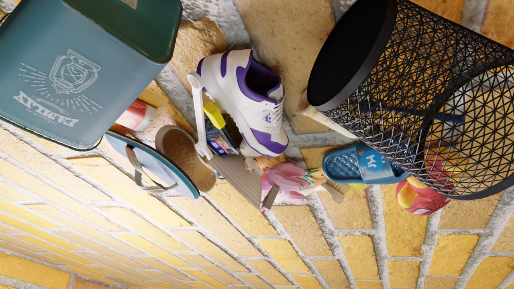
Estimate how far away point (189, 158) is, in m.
0.838
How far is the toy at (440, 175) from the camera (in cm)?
81.2
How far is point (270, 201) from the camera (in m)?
0.854
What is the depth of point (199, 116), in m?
0.674
